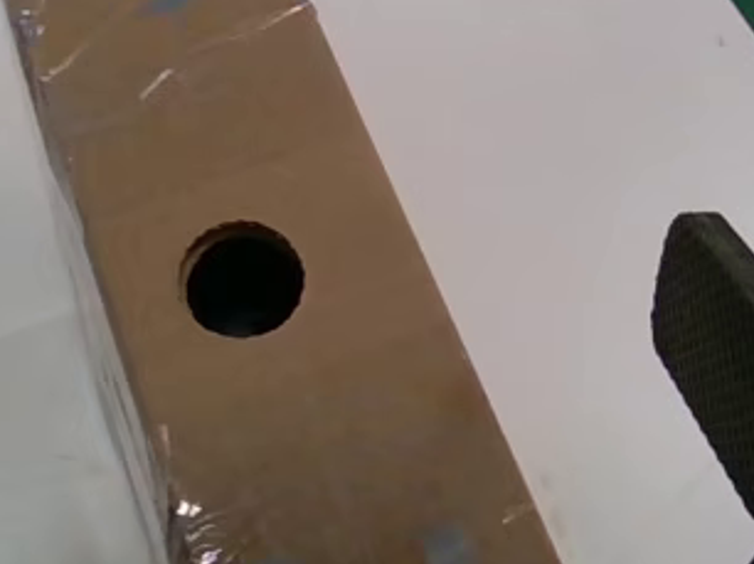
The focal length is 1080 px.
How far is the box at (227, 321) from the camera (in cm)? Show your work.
Physical span ~ 5.0 cm
Endpoints: (108, 374), (413, 241)
Span in pixels = sqrt((413 - 108)**2 + (374 - 241)**2) = 333 px
Distance = focal length * physical span / span in pixels = 1080 * 5.0 / 333 = 16.2 cm
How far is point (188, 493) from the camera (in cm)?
14.9
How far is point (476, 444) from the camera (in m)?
0.15
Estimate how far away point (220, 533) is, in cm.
14.7
